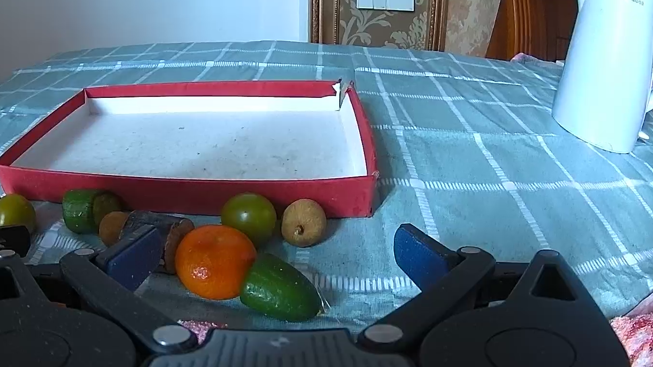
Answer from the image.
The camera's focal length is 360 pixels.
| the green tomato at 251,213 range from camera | 207 mm. |
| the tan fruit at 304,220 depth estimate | 213 mm. |
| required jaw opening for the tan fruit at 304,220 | 27 mm. |
